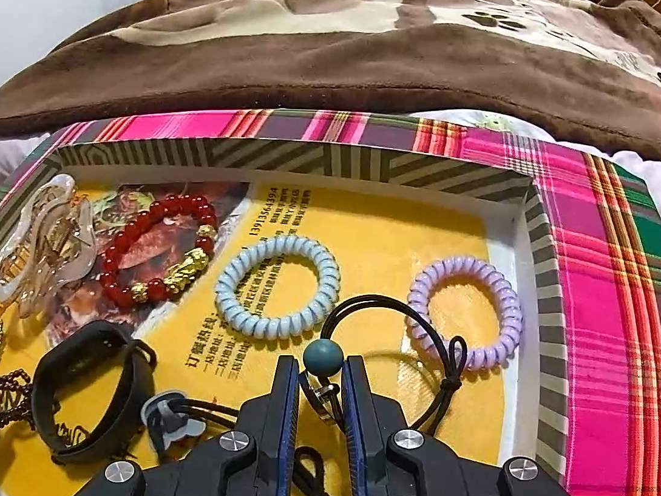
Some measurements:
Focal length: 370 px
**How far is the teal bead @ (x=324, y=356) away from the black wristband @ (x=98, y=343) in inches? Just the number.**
4

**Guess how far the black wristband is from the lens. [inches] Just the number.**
6

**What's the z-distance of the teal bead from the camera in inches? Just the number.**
5

